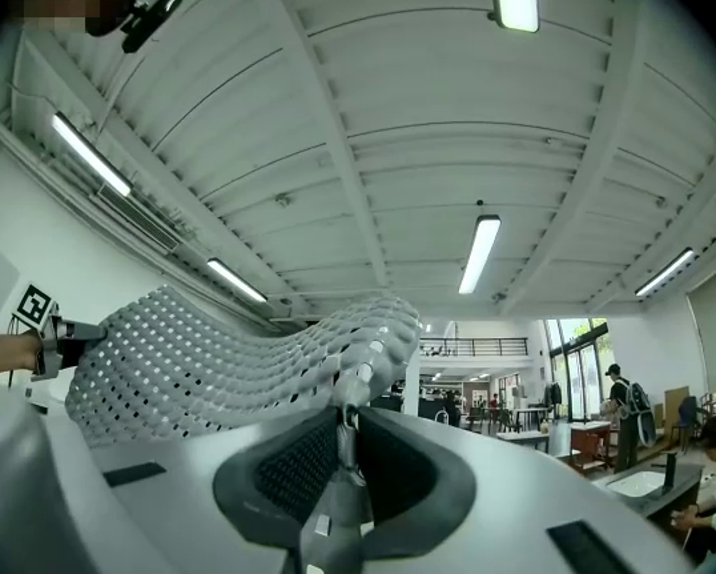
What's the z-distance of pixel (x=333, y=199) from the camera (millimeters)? 1697
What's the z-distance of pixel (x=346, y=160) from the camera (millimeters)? 1247
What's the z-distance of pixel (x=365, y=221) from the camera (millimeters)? 1709
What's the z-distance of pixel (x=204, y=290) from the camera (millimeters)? 2633
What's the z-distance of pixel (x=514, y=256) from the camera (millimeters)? 1946
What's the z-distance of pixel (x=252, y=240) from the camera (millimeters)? 2258
